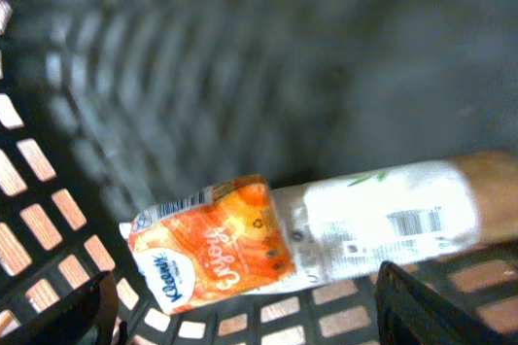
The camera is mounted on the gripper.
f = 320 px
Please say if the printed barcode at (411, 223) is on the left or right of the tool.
right
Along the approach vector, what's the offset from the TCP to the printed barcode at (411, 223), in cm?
6.8
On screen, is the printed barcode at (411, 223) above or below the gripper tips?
above
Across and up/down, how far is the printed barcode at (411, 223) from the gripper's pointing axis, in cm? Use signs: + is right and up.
(9.2, -2.4)
